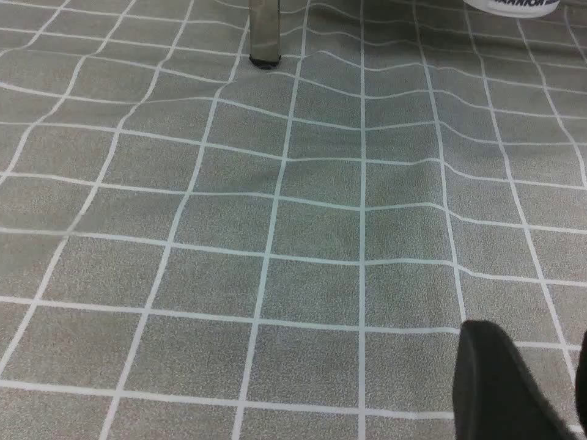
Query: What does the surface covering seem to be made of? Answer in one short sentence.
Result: It seems to be made of woven fabric.
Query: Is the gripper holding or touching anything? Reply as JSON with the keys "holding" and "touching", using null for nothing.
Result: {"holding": null, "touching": null}
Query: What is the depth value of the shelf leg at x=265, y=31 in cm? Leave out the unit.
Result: 38.5
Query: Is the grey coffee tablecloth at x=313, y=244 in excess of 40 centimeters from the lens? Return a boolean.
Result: false
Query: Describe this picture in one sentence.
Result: A rumpled grey cloth with a white grid pattern fills the view, with a metal-looking post and part of a white object with dark lettering at the top, and black gripper fingers at the lower right.
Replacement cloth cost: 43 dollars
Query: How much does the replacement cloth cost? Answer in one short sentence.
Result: The replacement cloth costs 43 dollars.
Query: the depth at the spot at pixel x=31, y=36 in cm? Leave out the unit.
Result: 41.0
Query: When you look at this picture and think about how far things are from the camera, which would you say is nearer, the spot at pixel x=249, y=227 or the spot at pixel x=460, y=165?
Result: spot at pixel x=249, y=227
